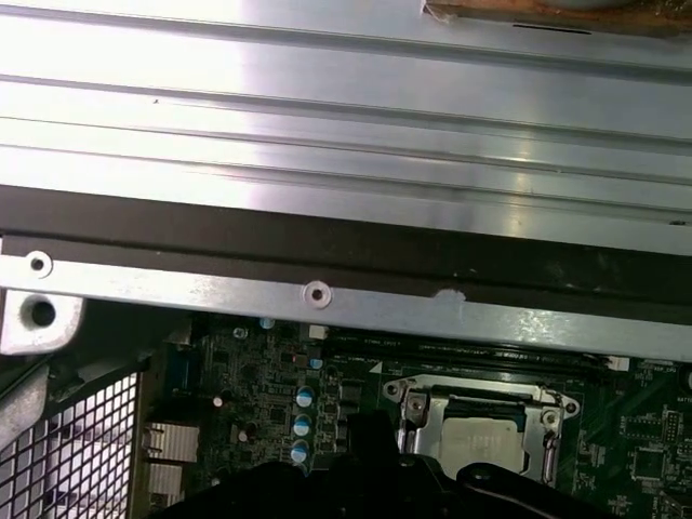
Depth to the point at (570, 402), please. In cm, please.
About 22.2cm.
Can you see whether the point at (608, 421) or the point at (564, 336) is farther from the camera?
The point at (608, 421) is deeper.
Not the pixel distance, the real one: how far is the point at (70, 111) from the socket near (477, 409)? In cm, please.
The distance is about 28.2cm.
